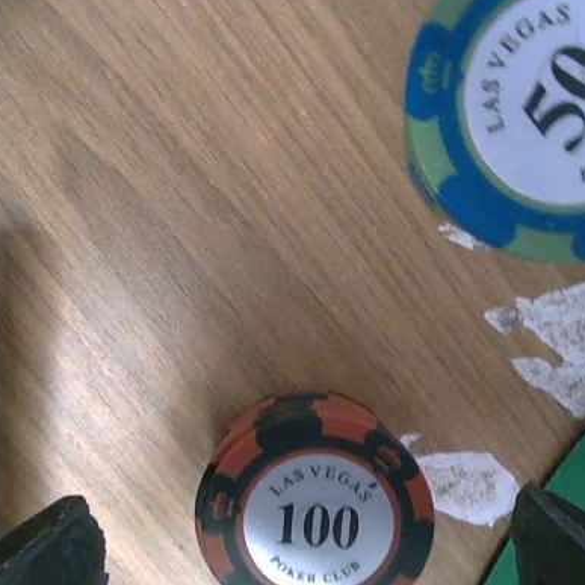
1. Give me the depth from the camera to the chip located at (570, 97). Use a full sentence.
In camera coordinates, the chip located at (570, 97) has a depth of 7.1 cm.
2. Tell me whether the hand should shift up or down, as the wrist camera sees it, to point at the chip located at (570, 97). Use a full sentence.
To point straight at the chip located at (570, 97), the robot's hand shifts in its camera picture up.
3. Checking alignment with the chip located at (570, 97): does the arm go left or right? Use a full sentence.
In this image, the chip located at (570, 97) sits on the gripper's right.
